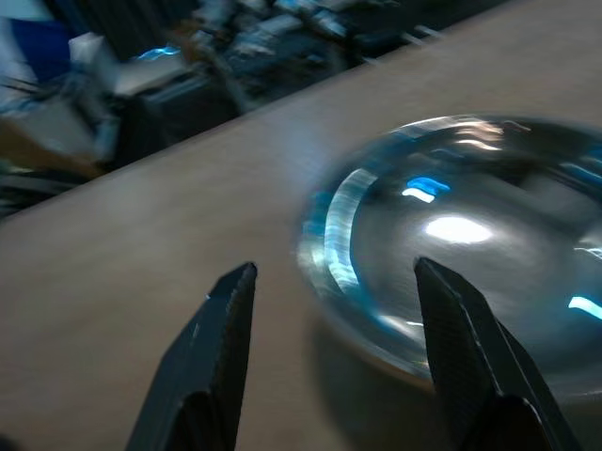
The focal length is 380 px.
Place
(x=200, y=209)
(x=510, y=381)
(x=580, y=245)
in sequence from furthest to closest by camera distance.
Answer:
(x=200, y=209) > (x=580, y=245) > (x=510, y=381)

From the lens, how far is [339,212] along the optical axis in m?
0.212

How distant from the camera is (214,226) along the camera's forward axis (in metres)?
0.325

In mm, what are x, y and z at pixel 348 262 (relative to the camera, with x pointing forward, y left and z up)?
(195, -23, -20)

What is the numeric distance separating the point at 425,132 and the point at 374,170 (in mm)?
40

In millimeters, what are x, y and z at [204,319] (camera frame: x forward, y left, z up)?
(77, 20, -19)

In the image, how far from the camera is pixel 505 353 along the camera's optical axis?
71 mm

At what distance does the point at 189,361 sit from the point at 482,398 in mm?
51

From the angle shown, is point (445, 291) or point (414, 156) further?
point (414, 156)

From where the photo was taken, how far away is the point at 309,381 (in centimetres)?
19.3

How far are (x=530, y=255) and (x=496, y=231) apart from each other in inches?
0.82

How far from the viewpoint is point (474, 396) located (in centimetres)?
6.9

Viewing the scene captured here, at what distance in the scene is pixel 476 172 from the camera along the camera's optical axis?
0.224 metres

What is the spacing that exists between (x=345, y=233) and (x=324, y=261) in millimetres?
26

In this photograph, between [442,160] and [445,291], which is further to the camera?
[442,160]

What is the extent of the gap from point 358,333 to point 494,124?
151 millimetres

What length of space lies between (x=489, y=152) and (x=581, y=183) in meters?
0.048

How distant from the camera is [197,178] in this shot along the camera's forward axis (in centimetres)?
40.2

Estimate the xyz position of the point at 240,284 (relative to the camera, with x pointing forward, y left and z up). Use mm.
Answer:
(92, 15, -14)

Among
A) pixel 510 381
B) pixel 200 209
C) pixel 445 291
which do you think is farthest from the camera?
pixel 200 209

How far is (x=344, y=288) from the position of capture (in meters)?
0.179

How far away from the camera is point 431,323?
0.096m

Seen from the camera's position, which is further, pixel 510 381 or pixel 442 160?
pixel 442 160
